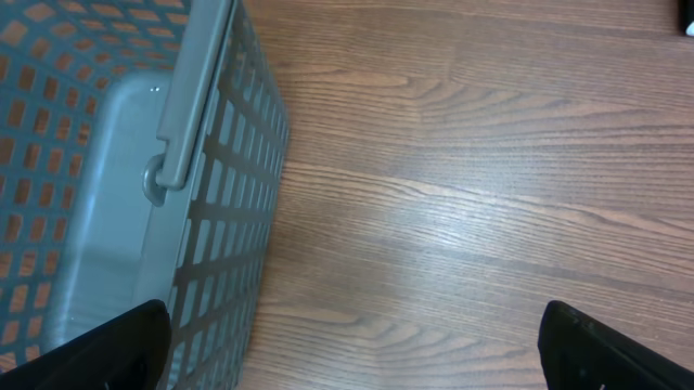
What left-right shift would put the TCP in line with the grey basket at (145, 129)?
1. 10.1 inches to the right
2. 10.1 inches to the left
2

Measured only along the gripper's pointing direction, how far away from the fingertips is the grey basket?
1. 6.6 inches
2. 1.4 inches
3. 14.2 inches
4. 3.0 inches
3

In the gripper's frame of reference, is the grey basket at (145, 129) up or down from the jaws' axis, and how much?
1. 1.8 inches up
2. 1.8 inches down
2

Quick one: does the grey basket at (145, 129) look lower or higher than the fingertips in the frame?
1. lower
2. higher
2

